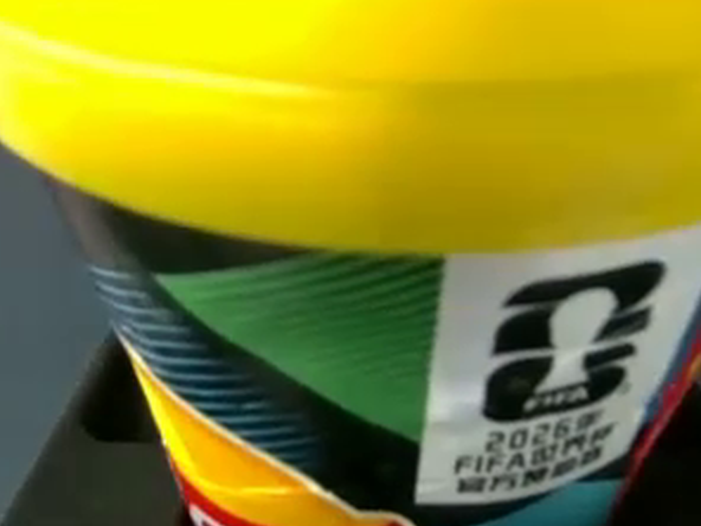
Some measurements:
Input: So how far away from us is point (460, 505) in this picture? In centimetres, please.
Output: 6.6
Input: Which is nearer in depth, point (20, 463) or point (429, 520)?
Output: point (429, 520)
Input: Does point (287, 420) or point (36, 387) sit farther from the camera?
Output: point (36, 387)
